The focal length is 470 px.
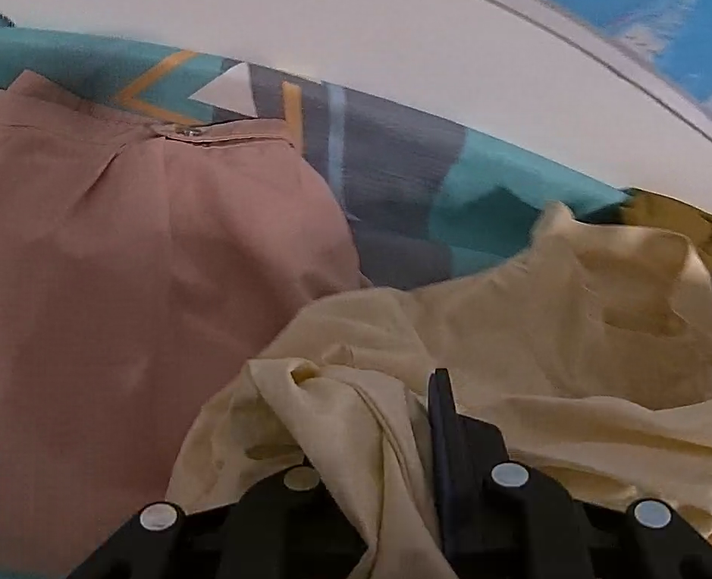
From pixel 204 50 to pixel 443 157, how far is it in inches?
6.56

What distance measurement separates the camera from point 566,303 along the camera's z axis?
0.868 feet

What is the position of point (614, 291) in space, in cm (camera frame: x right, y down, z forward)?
(16.7, 0.2, 27.5)

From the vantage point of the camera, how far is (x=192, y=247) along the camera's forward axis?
20.0cm

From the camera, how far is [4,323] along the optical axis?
15.9cm

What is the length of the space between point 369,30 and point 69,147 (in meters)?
0.17

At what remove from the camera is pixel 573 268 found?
270 millimetres

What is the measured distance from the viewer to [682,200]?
1.082 ft

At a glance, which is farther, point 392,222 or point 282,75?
point 392,222

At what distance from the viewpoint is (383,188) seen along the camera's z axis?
0.30 metres

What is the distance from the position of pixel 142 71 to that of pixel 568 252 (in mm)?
283

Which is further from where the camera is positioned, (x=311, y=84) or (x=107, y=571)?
(x=311, y=84)

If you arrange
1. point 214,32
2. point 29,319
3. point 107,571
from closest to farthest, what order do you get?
1. point 107,571
2. point 29,319
3. point 214,32

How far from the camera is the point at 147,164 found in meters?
0.22

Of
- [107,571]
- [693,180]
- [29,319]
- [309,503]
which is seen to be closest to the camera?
[107,571]

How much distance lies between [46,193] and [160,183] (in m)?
0.06

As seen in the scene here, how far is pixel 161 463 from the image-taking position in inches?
6.48

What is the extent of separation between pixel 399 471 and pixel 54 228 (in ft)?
0.59

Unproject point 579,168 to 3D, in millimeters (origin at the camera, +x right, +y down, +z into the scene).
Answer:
(163, -89, 310)

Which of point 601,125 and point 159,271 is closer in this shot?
point 159,271

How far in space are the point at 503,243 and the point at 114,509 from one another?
30.4 centimetres

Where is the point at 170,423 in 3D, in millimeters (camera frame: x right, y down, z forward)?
(-73, 52, 170)

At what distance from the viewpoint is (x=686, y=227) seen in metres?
0.33
